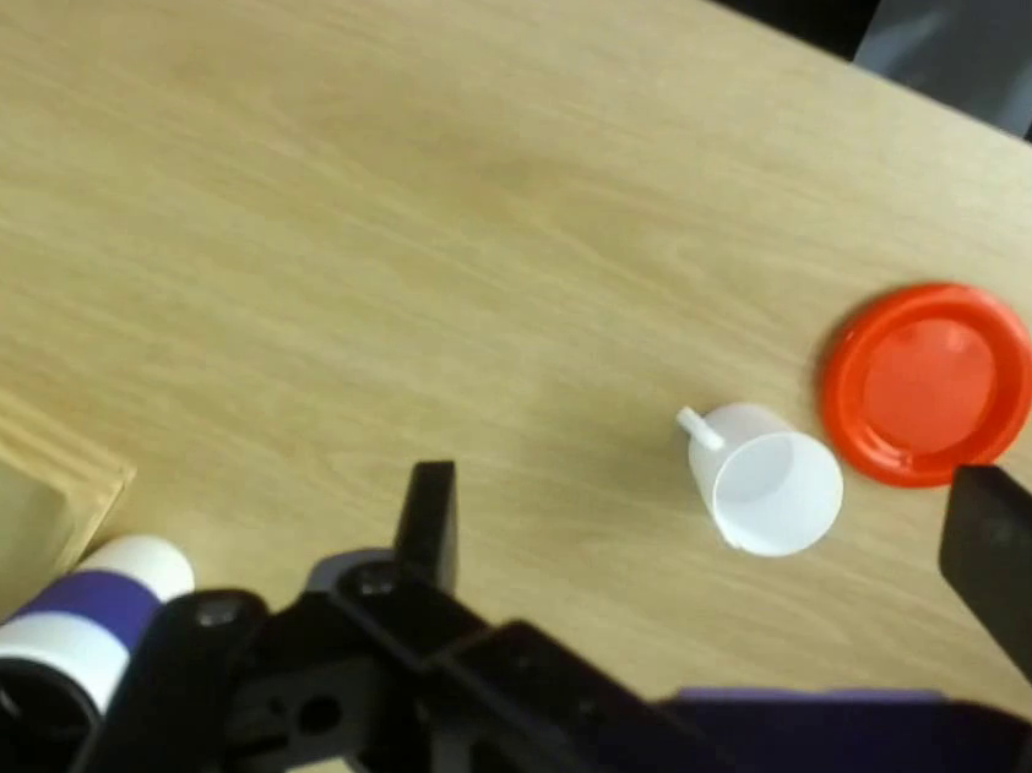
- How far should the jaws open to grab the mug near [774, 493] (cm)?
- 7.4 cm
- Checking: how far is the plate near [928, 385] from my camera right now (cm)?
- 56.9 cm
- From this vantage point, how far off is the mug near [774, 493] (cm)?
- 50.6 cm
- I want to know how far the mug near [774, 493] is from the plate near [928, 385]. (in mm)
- 144 mm
